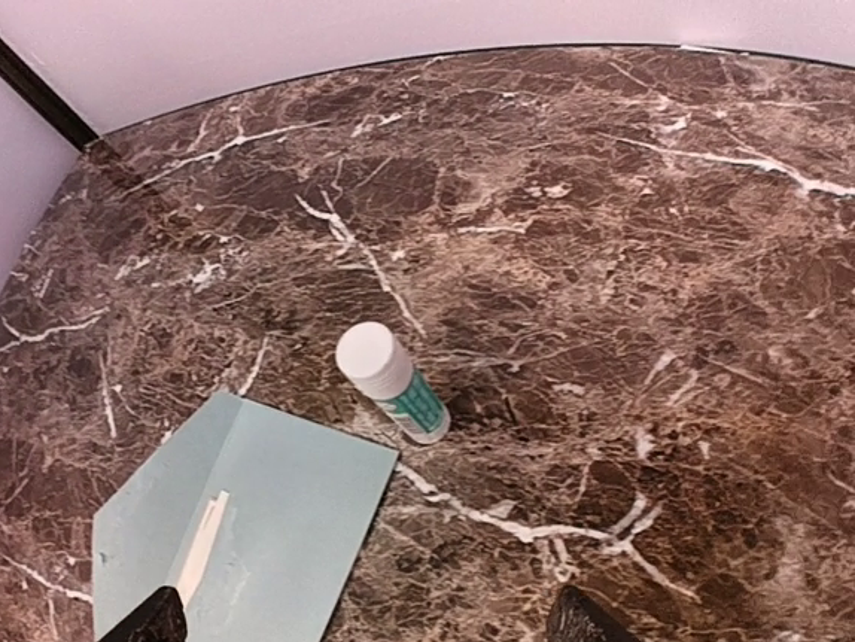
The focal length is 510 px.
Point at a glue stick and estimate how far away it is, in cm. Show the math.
Location: (373, 358)
Endpoints: (375, 401), (413, 366)
Size in pixels = √((413 − 375)² + (401 − 366)²) = 52 px
True size ≈ 2.0 cm
Depth = focal length × true size ÷ size in pixels = 510 × 2.0 ÷ 52 = 19.6 cm
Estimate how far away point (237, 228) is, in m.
0.390
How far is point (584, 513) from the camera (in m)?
0.213
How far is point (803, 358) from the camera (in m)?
0.193
